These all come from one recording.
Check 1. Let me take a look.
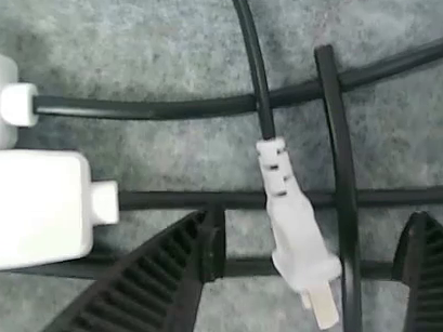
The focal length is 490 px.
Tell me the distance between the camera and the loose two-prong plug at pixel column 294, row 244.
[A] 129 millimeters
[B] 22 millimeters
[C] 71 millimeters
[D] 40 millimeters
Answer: [A] 129 millimeters
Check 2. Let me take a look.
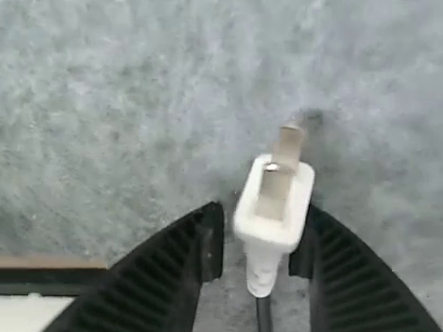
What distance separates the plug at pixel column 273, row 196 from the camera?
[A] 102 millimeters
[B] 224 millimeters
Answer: [A] 102 millimeters
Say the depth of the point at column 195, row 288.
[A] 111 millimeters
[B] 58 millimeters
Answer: [A] 111 millimeters
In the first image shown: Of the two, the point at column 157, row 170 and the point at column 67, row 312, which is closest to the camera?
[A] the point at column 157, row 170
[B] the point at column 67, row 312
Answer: [B] the point at column 67, row 312
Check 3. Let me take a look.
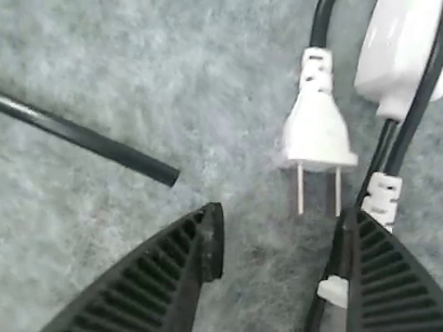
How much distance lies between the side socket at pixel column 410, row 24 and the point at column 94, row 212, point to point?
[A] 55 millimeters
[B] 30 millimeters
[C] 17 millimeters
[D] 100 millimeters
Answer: [D] 100 millimeters
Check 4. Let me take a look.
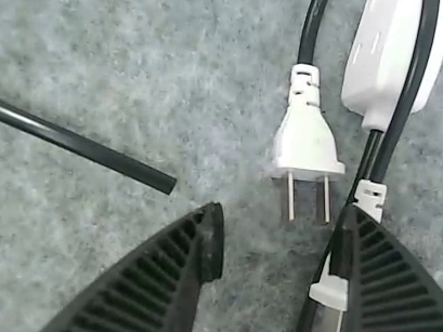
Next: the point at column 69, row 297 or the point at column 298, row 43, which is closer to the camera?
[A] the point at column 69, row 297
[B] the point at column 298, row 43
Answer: [A] the point at column 69, row 297
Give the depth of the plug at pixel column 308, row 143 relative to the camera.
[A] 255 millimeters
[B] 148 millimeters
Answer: [B] 148 millimeters
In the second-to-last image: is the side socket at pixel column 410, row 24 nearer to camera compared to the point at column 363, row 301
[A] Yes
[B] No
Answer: [B] No
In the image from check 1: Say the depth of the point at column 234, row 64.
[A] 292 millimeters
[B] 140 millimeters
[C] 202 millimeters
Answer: [B] 140 millimeters
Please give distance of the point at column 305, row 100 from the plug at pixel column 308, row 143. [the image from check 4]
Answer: 16 millimeters
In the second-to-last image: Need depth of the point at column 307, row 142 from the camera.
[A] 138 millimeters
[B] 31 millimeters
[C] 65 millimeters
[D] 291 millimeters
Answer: [A] 138 millimeters
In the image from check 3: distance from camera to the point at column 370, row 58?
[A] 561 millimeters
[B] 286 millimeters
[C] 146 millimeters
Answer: [C] 146 millimeters
